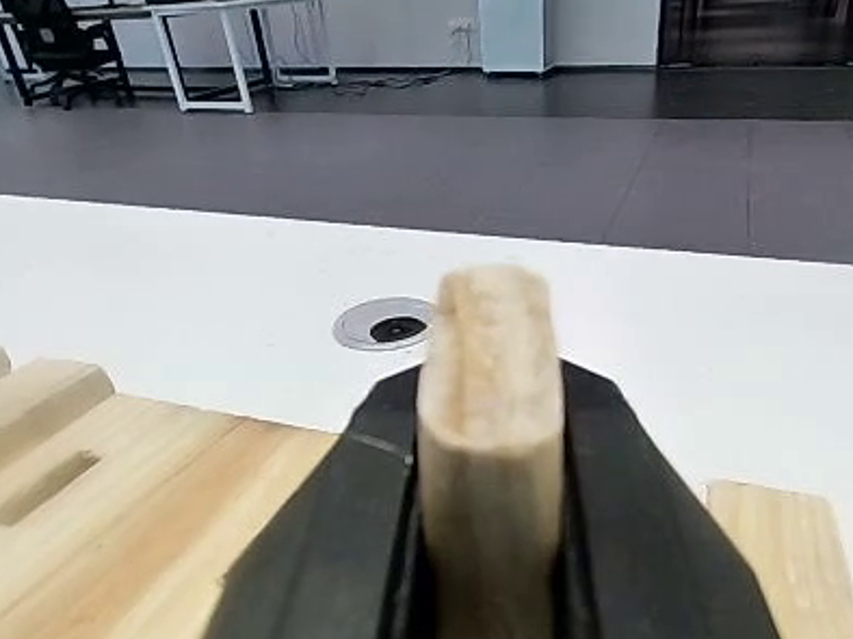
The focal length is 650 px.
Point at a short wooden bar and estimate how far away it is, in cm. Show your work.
Location: (488, 425)
Edges: (425, 539), (559, 539)
Span in the image = 559 - 425 = 134 px
Actual span ≈ 1.3 cm
Depth = focal length · actual span / span in the image = 650 · 1.3 / 134 = 6.3 cm
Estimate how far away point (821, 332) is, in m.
0.30
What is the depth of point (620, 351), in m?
0.29
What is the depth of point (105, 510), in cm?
18.3
